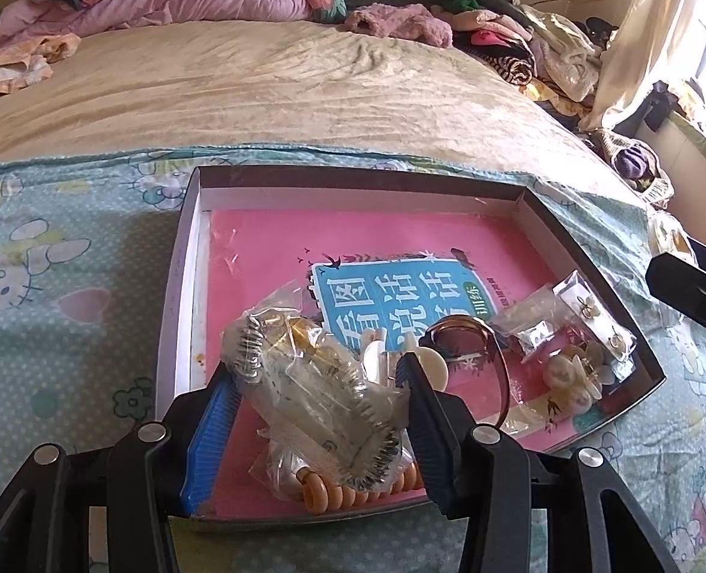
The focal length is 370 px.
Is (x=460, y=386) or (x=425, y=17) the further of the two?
(x=425, y=17)

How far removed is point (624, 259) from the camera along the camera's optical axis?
1.183 feet

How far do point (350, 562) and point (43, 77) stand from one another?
901mm

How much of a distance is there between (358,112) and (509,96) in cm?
59.0

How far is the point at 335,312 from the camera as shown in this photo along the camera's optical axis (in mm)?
219

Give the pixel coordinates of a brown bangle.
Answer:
(474, 348)

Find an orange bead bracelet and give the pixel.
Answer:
[348, 492]

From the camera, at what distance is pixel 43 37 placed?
51.4cm

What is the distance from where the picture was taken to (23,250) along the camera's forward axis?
186 mm

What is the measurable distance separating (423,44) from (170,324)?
1.364 meters

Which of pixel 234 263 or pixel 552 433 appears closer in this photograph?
pixel 552 433

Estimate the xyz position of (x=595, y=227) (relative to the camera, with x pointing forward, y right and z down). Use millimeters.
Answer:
(393, 309, -70)

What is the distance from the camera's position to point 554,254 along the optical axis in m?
0.302

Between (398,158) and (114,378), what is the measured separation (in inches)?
13.15

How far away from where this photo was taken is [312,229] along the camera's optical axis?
270mm

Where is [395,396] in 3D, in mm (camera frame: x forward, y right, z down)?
(105, 13, 32)

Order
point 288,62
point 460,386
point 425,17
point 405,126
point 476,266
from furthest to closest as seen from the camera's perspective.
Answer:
point 425,17 > point 288,62 > point 405,126 > point 476,266 > point 460,386

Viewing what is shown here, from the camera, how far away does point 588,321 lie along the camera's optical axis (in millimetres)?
210

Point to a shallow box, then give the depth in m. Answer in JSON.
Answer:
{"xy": [176, 306], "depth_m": 0.171}

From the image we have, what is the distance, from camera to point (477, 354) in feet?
0.725
